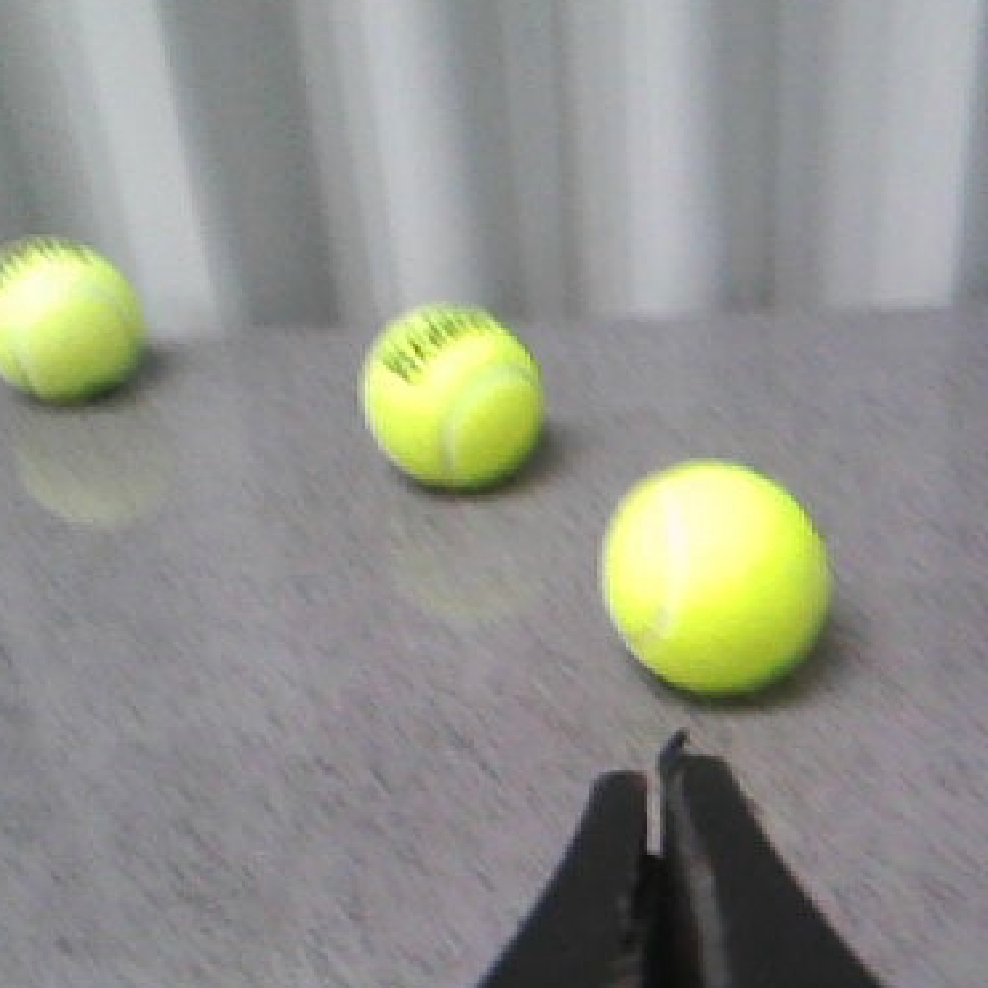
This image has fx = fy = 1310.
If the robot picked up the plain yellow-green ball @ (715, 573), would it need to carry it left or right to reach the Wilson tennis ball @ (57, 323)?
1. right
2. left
2
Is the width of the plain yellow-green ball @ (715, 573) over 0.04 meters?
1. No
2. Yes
2
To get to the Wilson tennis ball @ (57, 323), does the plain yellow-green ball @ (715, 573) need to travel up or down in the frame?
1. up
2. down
1
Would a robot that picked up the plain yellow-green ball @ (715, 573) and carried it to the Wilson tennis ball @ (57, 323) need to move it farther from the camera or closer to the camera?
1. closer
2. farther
2
